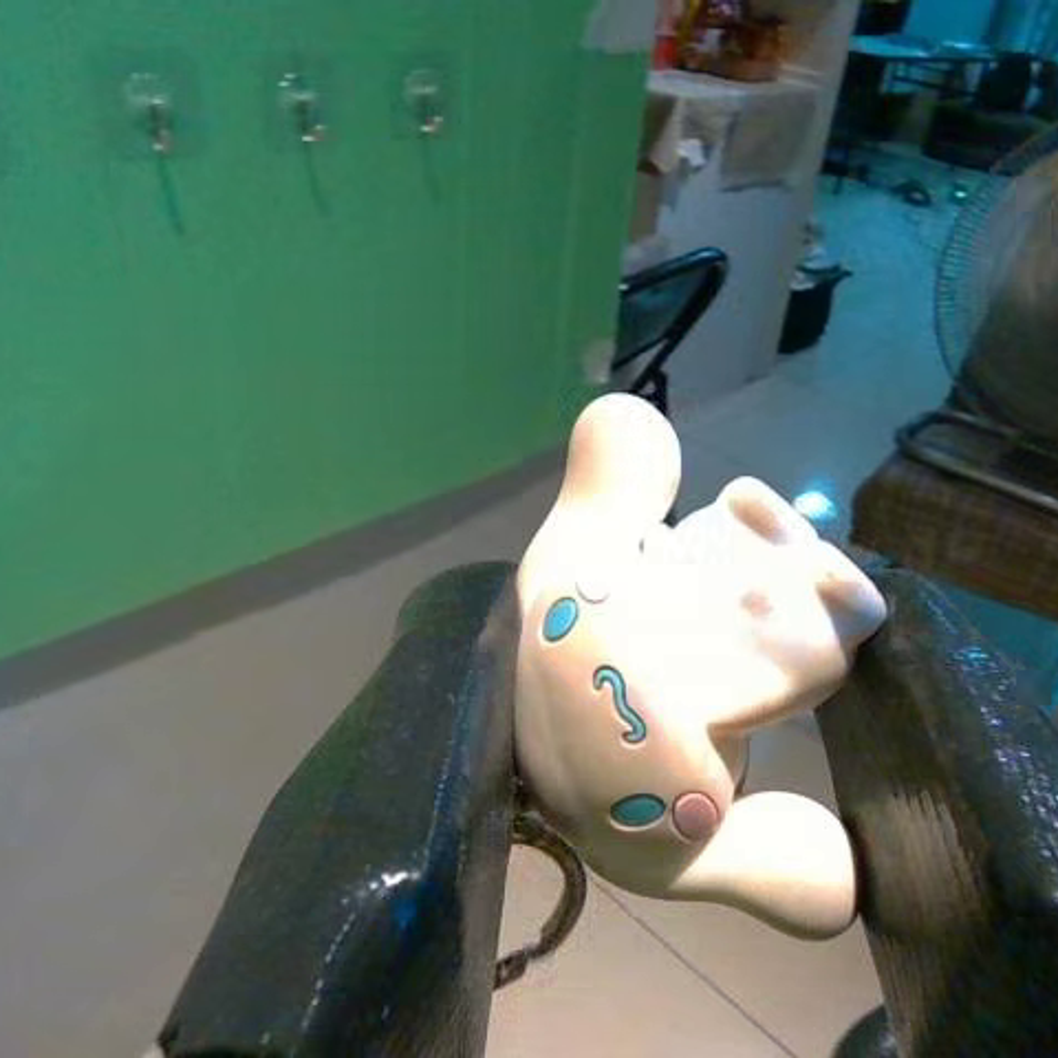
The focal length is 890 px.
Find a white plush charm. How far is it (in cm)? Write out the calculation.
Pixel: (668, 640)
Edges: (520, 645), (842, 679)
Size in the image = √((842 − 520)² + (679 − 645)²) = 324 px
Real size ≈ 3.1 cm
Distance from the camera = focal length × real size ÷ size in the image = 890 × 3.1 ÷ 324 = 8.5 cm
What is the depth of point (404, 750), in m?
0.063
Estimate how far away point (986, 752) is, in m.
0.065
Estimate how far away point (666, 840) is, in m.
0.080
